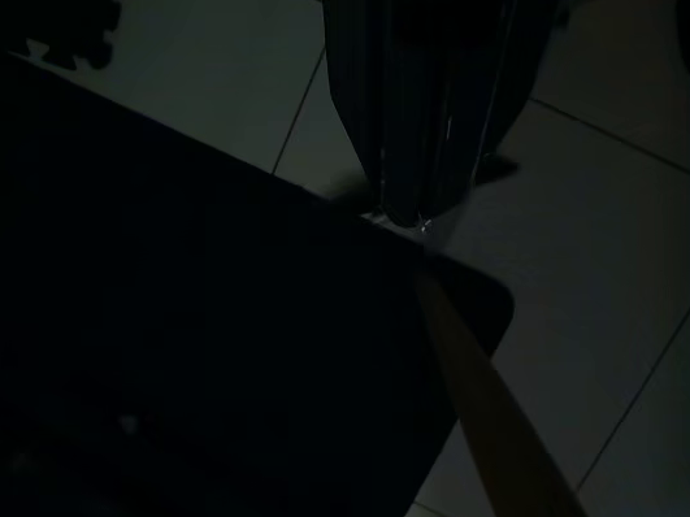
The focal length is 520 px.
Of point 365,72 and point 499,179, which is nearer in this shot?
point 365,72

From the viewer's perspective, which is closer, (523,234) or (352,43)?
(352,43)

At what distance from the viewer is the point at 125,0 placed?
2.519 ft

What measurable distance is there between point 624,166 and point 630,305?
19.2cm

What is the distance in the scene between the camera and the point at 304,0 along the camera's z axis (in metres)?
0.704

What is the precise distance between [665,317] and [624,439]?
0.193 m

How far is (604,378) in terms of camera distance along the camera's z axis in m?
0.709

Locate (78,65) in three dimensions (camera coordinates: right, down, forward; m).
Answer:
(-0.399, -0.290, 0.795)

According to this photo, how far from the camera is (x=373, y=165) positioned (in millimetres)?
94

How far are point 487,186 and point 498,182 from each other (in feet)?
0.048

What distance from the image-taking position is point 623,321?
69.2 centimetres

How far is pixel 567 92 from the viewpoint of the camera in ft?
2.125

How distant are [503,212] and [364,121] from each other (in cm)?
64.1

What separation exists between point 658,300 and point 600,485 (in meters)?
0.294

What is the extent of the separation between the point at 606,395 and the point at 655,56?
0.462 m

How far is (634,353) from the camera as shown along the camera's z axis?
69.7 cm

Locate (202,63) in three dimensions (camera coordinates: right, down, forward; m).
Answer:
(-0.201, -0.277, 0.741)

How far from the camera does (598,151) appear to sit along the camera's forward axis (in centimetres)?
65.5

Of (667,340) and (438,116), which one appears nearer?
(438,116)

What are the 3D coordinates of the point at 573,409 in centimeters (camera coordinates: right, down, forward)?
(33.6, 22.2, 72.4)

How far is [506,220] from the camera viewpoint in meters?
0.689
